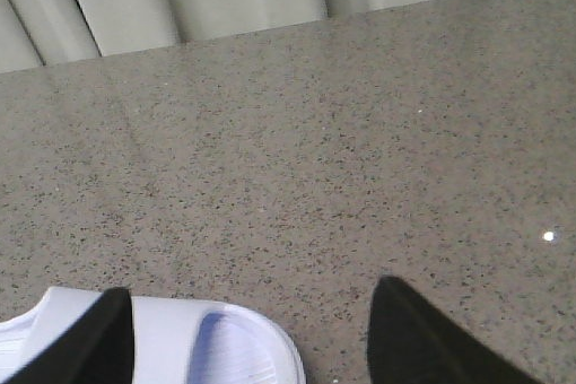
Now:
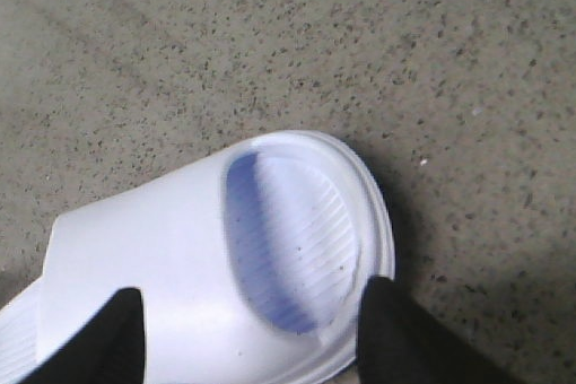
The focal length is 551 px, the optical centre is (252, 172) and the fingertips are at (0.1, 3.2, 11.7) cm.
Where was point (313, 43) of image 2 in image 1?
[289, 257]
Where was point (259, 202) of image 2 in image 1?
[207, 352]
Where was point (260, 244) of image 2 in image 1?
out of view
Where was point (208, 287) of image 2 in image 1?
out of view
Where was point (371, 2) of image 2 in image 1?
[339, 253]
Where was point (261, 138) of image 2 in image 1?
[232, 306]
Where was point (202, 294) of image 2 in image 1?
out of view
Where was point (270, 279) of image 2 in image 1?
out of view
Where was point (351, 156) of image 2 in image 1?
[295, 352]
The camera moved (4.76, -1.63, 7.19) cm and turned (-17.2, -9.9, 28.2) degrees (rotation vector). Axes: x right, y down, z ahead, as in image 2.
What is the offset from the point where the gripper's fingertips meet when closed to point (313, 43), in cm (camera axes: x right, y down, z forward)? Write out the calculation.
Same point in image 1: (289, 257)
Lens distortion: small
Corrected for the turn = (289, 257) rotated by (17.2, 9.9, -28.2) degrees = (380, 44)
Parallax in x = 380 − 313 = 67 px
Pixels from centre = 380 − 252 = 128 px
Depth = (focal length × move right − pixels from centre × move ahead) / parallax = (551 × 4.76 − 128 × 7.19) / 67 = (2622.76 − 920.32) / 67 = 1702.44 / 67 = 25.4 cm
Right of the camera = (x − centre x) × depth / focal length = (313 − 252) × 25.4 / 551 = 2.8 cm
Down from the camera = (y − centre y) × depth / focal length = (43 − 172) × 25.4 / 551 = -5.9 cm
From the fingertips = (right, down, depth) − fingertips = (2.8, -5.9, 25.4) − (0.1, 3.2, 11.7) = (2.7, -9.1, 13.7) cm
If I closed now, would that point be between the fingertips? no
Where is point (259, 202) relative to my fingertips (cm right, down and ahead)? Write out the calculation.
Same point in image 1: (207, 352)
Lens distortion: small
Corrected for the turn = (207, 352) rotated by (17.2, 9.9, -28.2) degrees = (347, 165)
Parallax in x = 347 − 259 = 88 px
Pixels from centre = 347 − 252 = 95 px
Depth = (focal length × move right − pixels from centre × move ahead) / parallax = (551 × 4.76 − 95 × 7.19) / 88 = (2622.76 − 683.05) / 88 = 1939.71 / 88 = 22.0 cm
Right of the camera = (x − centre x) × depth / focal length = (259 − 252) × 22.0 / 551 = 0.3 cm
Down from the camera = (y − centre y) × depth / focal length = (202 − 172) × 22.0 / 551 = 1.2 cm
From the fingertips = (right, down, depth) − fingertips = (0.3, 1.2, 22.0) − (0.1, 3.2, 11.7) = (0.2, -2.0, 10.3) cm
If I closed now, would that point be between the fingertips? no
